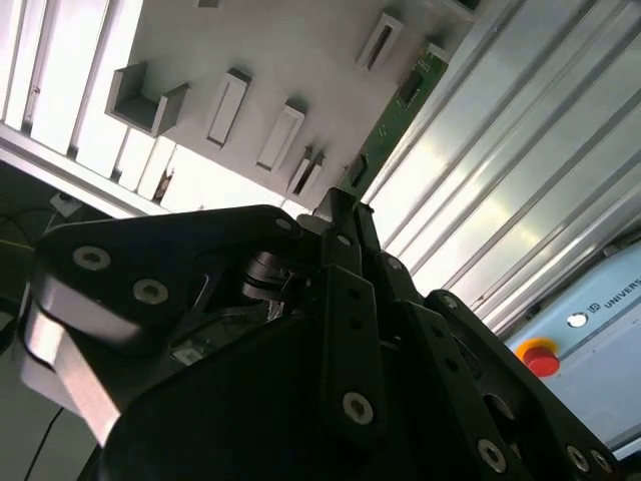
> How much farther from the camera is the spot at (29, 450) than the spot at (303, 38)?
104.9cm.
> distance camera the spot at (546, 281)
37.4cm.
> How far apart, point to point, are the spot at (553, 279) and the spot at (546, 281)?
0.6cm.
